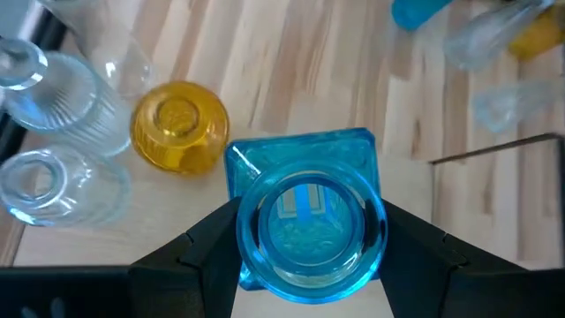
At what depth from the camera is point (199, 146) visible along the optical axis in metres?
0.201

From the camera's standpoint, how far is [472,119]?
1.402ft

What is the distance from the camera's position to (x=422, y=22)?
417mm

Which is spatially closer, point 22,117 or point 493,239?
point 22,117

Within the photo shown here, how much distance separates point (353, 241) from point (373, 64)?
1.245ft

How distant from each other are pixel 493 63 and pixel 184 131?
503mm

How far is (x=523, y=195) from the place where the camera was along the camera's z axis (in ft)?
1.378

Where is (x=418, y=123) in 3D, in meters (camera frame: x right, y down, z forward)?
(0.192, -0.054, 0.406)

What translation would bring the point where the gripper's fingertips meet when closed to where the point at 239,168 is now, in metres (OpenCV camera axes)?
(-0.028, -0.016, 0.008)

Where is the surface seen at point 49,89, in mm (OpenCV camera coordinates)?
(-145, -45, 175)

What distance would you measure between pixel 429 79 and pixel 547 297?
44.6 cm

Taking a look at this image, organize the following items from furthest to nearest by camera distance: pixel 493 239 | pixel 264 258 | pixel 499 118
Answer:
pixel 499 118, pixel 493 239, pixel 264 258

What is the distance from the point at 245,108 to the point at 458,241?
313 mm

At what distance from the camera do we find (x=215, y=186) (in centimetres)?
28.7

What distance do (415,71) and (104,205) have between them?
426mm

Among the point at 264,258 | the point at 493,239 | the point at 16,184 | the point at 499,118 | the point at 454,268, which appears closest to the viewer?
the point at 454,268

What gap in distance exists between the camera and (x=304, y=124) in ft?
1.212

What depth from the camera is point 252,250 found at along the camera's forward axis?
85mm

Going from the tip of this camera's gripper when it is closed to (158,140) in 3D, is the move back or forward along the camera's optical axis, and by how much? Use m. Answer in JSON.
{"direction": "forward", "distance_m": 0.081}

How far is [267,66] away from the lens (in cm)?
37.4

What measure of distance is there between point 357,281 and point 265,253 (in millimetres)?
28

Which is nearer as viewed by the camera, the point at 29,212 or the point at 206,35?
the point at 29,212

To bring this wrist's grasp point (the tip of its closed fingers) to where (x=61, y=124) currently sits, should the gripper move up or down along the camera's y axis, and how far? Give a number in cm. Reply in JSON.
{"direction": "up", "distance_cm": 4.4}

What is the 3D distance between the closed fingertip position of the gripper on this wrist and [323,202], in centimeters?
2.4

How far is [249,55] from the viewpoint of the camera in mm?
372

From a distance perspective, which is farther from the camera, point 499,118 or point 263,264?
point 499,118

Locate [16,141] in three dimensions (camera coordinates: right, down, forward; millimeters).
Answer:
(-275, -20, 291)
